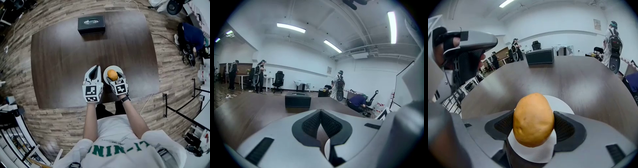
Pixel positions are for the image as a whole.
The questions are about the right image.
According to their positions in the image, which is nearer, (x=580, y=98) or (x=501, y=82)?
(x=580, y=98)

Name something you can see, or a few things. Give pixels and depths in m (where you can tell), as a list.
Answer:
- small white plate (565, 105)
- black box (539, 56): 0.385 m
- yellow-brown potato (533, 120)

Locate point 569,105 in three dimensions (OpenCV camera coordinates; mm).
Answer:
(101, 58, 128)

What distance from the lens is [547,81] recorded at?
0.233 metres

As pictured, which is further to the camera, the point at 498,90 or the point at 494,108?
the point at 498,90

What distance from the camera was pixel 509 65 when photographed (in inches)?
27.38

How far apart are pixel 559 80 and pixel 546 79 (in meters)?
0.058

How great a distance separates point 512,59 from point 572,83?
4.268 m

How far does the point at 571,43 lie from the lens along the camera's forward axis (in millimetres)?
2212

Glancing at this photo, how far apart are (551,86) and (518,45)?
313.8 centimetres

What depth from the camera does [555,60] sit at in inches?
16.23

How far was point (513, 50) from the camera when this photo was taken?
2.728 m

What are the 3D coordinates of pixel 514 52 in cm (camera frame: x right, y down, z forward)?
(-105.3, -182.2, 277.5)

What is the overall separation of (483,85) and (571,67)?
2.369 feet

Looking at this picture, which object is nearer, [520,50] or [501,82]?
[501,82]

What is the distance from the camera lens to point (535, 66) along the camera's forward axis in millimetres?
406

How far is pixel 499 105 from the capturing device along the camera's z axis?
0.618 feet

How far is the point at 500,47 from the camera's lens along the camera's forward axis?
3633 mm
